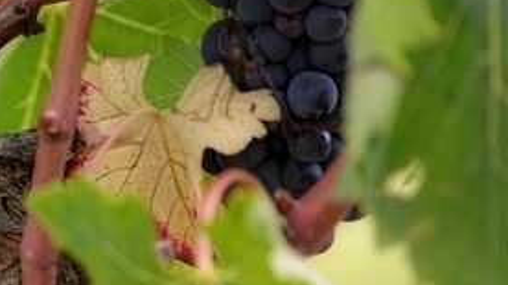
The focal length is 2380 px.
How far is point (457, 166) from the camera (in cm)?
59.0
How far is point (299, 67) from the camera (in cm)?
69.5
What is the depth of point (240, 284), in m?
0.62
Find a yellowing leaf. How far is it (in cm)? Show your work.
Position in the image: (162, 136)
Edges: (80, 142), (280, 116)
Size in the image = √((280 - 80)² + (142 - 116)²) = 202 px
True size ≈ 6.1 cm
Depth = focal length · true size / size in the image = 2380 · 6.1 / 202 = 71.9 cm
